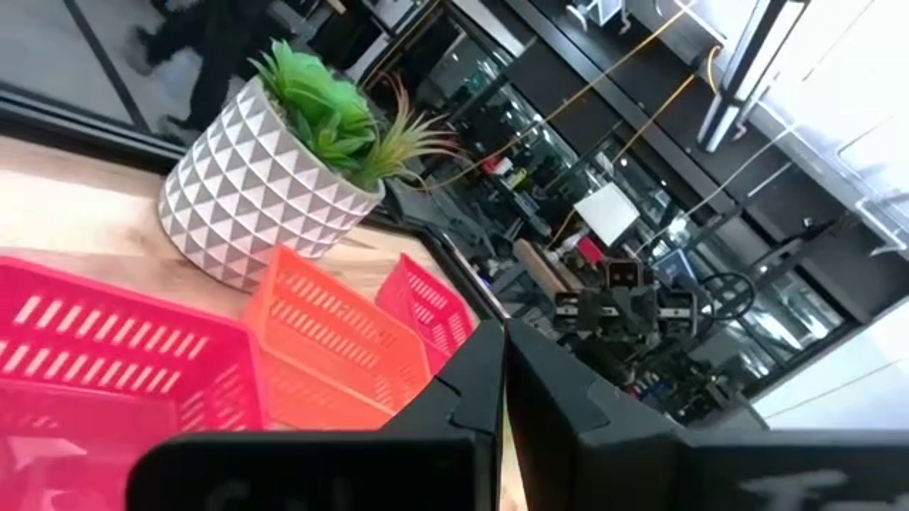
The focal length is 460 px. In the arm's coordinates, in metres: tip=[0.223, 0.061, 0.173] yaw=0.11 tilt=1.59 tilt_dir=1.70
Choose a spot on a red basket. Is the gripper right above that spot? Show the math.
Red basket: pixel (128, 368)
Spot straight below the gripper: below the image
Error right in the image ~ -0.066 m
Error up in the image ~ 0.099 m
Image right, in the arm's axes = (cos(yaw), sin(yaw)) = (cos(0.11), sin(0.11)) = (0.994, 0.110)
Image up, in the arm's axes = (-sin(yaw), cos(yaw)) = (-0.110, 0.994)
Move = error right * image right + error up * image up = -0.066 * (0.994, 0.110) + 0.099 * (-0.110, 0.994) = (-0.076, 0.091) m
Goal = tip + move = (0.223, 0.061) + (-0.076, 0.091) = (0.147, 0.152) m
Distance to move = sqrt((-0.076)**2 + 0.091**2) = 0.119 m
Lined up (within 0.02 m)? 0.119 >= 0.02, so no
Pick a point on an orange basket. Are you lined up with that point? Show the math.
Orange basket: pixel (345, 369)
Spot straight below the gripper: below the image
Error right in the image ~ 0.047 m
Error up in the image ~ 0.247 m
Image right, in the arm's axes = (cos(yaw), sin(yaw)) = (cos(0.11), sin(0.11)) = (0.994, 0.110)
Image up, in the arm's axes = (-sin(yaw), cos(yaw)) = (-0.110, 0.994)
Move = error right * image right + error up * image up = 0.047 * (0.994, 0.110) + 0.247 * (-0.110, 0.994) = (0.020, 0.251) m
Goal = tip + move = (0.223, 0.061) + (0.020, 0.251) = (0.243, 0.312) m
Distance to move = sqrt(0.020**2 + 0.251**2) = 0.252 m
Lined up (within 0.02 m)? 0.252 >= 0.02, so no
